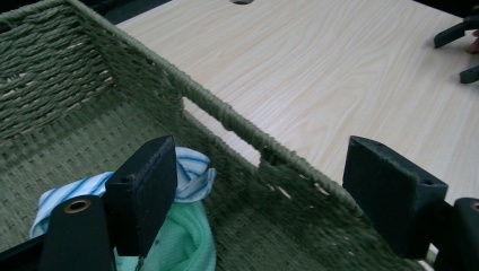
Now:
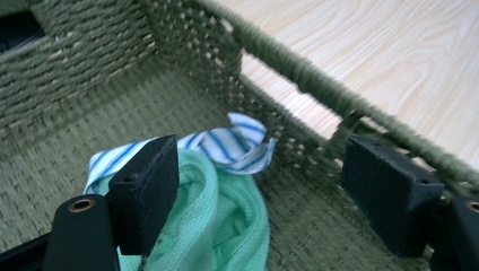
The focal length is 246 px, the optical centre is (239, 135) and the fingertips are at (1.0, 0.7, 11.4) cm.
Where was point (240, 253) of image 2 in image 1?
out of view
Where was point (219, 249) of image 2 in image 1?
out of view
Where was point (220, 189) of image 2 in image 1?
[171, 216]
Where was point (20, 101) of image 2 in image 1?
out of view
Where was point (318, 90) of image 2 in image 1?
[238, 130]
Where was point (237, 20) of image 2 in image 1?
[171, 70]
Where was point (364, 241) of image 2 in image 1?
[303, 254]
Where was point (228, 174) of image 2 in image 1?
[176, 202]
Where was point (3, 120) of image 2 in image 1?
out of view
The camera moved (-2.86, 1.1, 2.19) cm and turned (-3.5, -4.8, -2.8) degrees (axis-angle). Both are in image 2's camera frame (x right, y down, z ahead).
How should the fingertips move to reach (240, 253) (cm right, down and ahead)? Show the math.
In image 1: out of view, so can't triangulate
Estimated depth ≈ 16.4 cm
Right of the camera = (x - centre x) · depth / focal length = (240 - 239) · 16.4 / 246 = 0.1 cm
Down from the camera = (y - centre y) · depth / focal length = (253 - 135) · 16.4 / 246 = 7.9 cm
From the fingertips = (right, down, depth) - fingertips = (0.1, 7.9, 16.4) - (1.0, 0.7, 11.4) = (-0.9, 7.2, 5.0) cm
Would the fingertips close on that exact spot? no
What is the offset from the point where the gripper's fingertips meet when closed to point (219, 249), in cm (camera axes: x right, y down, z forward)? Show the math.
In image 1: out of view, so can't triangulate
Estimated depth ≈ 17.2 cm
Right of the camera = (x - centre x) · depth / focal length = (219 - 239) · 17.2 / 246 = -1.4 cm
Down from the camera = (y - centre y) · depth / focal length = (249 - 135) · 17.2 / 246 = 8.0 cm
From the fingertips = (right, down, depth) - fingertips = (-1.4, 8.0, 17.2) - (1.0, 0.7, 11.4) = (-2.4, 7.3, 5.8) cm
Would the fingertips close on that exact spot? no
